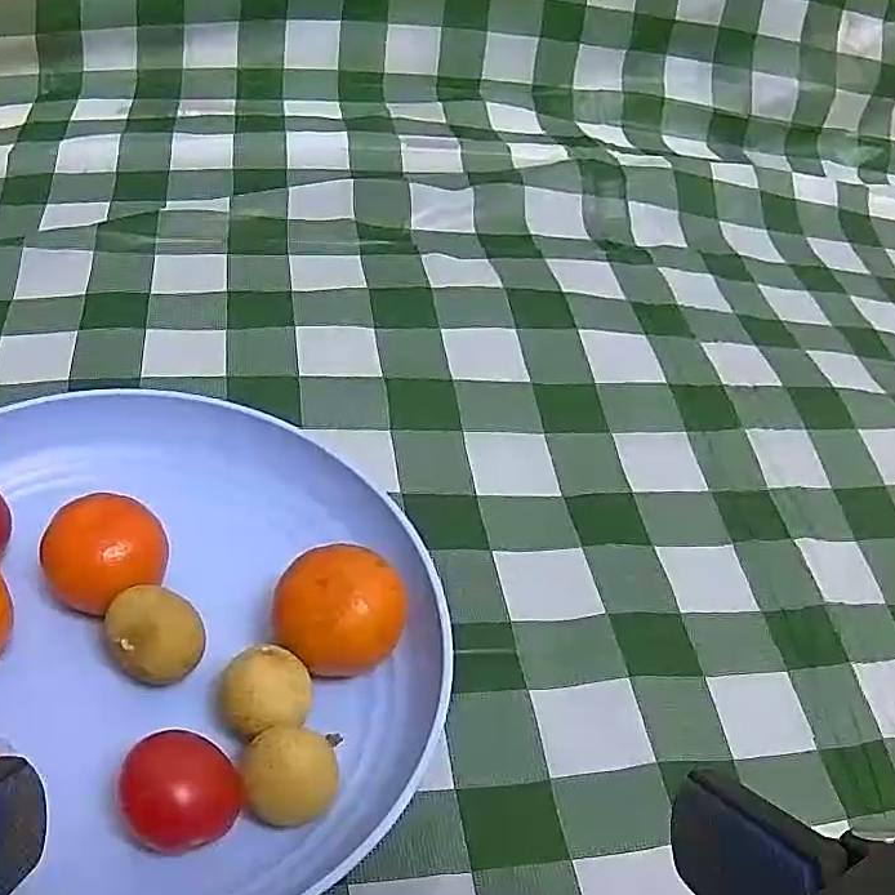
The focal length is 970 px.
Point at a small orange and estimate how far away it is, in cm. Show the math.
Location: (342, 596)
Edges: (288, 567), (390, 650)
Apparent size = √((390 − 288)² + (650 − 567)²) = 132 px
Actual size ≈ 3.8 cm
Depth = focal length × actual size ÷ apparent size = 970 × 3.8 ÷ 132 = 27.9 cm
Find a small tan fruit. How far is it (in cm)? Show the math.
Location: (148, 626)
Edges: (105, 611), (200, 659)
Apparent size = √((200 − 105)² + (659 − 611)²) = 106 px
Actual size ≈ 3.0 cm
Depth = focal length × actual size ÷ apparent size = 970 × 3.0 ÷ 106 = 27.5 cm
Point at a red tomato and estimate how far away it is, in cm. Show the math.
Location: (177, 788)
Edges: (160, 732), (197, 846)
Apparent size = √((197 − 160)² + (846 − 732)²) = 120 px
Actual size ≈ 3.1 cm
Depth = focal length × actual size ÷ apparent size = 970 × 3.1 ÷ 120 = 25.1 cm
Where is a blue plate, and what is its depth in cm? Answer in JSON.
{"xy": [241, 491], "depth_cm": 32.4}
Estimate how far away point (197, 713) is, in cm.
27.2
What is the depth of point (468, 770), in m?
0.27
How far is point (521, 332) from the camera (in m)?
0.41
